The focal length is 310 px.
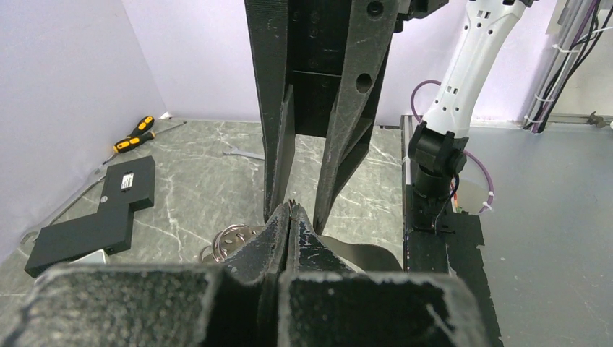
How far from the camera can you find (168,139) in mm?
834

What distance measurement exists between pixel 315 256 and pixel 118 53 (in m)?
0.912

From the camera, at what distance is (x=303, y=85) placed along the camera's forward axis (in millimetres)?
176

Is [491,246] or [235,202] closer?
[491,246]

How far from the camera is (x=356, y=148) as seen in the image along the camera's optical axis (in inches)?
7.92

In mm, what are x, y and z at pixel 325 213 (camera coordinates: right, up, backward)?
(10, -19, -160)

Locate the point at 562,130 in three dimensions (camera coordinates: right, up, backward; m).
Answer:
(0.605, 0.106, -0.726)

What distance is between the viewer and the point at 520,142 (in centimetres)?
70.0

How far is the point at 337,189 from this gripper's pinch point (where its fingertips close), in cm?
3.3

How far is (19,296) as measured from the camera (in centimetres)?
50.4

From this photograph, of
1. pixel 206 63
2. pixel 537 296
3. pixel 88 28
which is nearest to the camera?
pixel 537 296

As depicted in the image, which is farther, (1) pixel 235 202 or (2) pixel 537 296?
(1) pixel 235 202

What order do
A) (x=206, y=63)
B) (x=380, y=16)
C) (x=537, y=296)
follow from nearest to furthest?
(x=380, y=16)
(x=537, y=296)
(x=206, y=63)

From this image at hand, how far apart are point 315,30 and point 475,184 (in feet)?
1.857

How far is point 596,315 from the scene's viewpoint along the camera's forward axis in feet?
1.344

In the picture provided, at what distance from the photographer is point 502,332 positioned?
40.3 centimetres

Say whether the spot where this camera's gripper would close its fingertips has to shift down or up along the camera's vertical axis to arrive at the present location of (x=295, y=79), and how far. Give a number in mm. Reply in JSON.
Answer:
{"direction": "up", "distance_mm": 70}

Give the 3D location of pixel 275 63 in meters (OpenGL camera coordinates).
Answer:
(-0.015, 0.055, -0.153)

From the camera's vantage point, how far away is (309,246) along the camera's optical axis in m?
0.094

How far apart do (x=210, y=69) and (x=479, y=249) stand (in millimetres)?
766

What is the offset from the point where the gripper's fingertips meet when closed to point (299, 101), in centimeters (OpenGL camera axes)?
(0.2, 6.1, -3.5)

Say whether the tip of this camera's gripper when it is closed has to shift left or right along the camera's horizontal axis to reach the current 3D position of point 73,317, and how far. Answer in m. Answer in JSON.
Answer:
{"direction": "left", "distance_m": 0.017}

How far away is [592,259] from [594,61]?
1.585ft

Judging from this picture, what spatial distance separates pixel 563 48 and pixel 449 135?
38.1 cm

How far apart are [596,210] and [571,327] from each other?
0.256m

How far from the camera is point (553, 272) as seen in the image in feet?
1.507

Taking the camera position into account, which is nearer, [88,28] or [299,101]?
[299,101]
